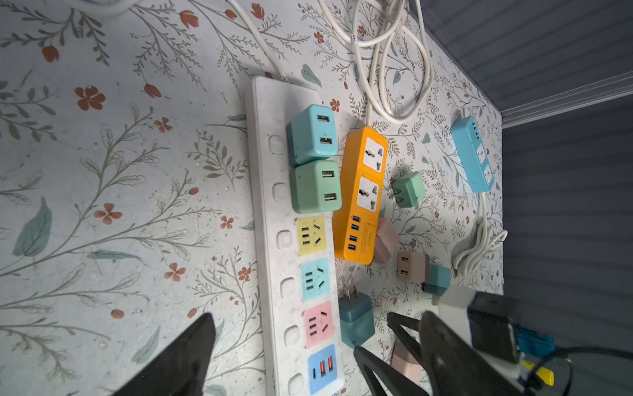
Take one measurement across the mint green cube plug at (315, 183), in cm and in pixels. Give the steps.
True size ≈ 4.0 cm
Endpoints: (313, 161), (318, 212)
Size in the image = √((318 - 313)² + (212 - 161)²) = 51 px
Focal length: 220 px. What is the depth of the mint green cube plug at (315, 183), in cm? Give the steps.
Distance = focal length · true size / size in the image = 220 · 4.0 / 51 = 17.3 cm
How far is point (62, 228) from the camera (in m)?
0.150
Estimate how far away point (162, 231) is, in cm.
18.1
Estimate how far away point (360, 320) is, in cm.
26.1
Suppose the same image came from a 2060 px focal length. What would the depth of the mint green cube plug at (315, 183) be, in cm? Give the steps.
Distance = focal length · true size / size in the image = 2060 · 4.0 / 51 = 161.6 cm
